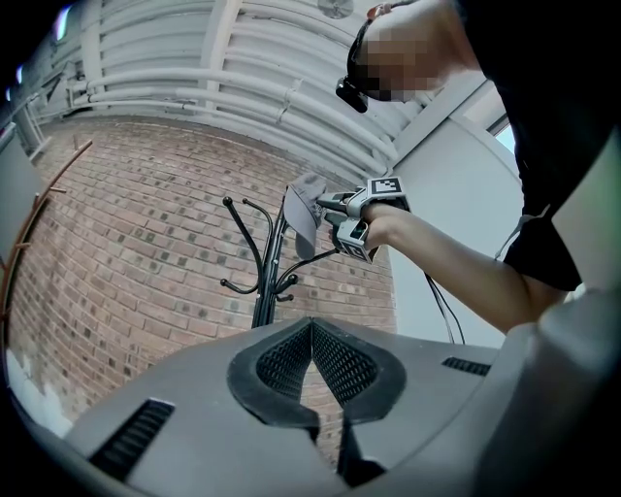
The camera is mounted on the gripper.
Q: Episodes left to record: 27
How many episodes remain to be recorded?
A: 27 episodes
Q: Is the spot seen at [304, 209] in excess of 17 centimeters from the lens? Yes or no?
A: yes
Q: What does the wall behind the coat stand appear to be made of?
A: The wall appears to be made of brick.
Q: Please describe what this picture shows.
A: A person wearing a head-mounted device and a dark top uses a hand-held gripper to hold a grey cap at a black coat stand, with a brick wall behind and another gripper's jaws in the foreground.
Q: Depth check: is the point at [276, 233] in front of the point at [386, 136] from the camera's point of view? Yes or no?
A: yes
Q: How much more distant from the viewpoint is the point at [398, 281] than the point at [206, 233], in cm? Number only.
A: 42.8
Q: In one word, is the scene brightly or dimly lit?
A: Brightly
